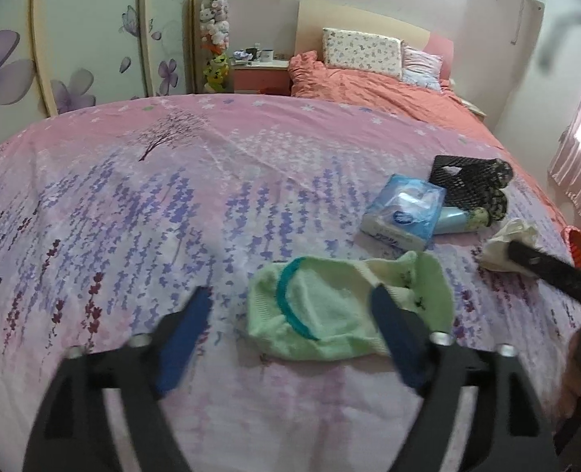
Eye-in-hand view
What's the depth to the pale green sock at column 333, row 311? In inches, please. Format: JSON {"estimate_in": 5.6}
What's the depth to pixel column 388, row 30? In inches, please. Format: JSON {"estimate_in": 55.9}
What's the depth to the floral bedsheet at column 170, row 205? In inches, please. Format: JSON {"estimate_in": 7.5}
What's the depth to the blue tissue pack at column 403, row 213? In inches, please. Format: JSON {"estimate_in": 6.8}
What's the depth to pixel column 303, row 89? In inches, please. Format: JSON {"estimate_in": 46.4}
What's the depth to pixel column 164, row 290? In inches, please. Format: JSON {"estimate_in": 5.6}
